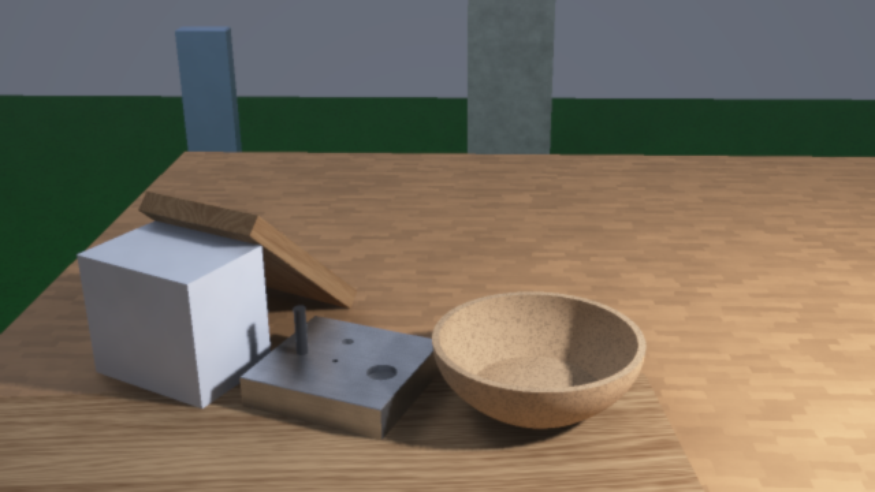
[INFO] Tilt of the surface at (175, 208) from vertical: 43°
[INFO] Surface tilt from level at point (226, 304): 90°
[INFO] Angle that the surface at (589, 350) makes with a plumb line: 41°
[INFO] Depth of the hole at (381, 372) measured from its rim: 5mm
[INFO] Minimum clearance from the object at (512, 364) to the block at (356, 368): 11mm
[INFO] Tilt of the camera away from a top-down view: 67°
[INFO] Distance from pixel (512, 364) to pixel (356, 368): 102mm
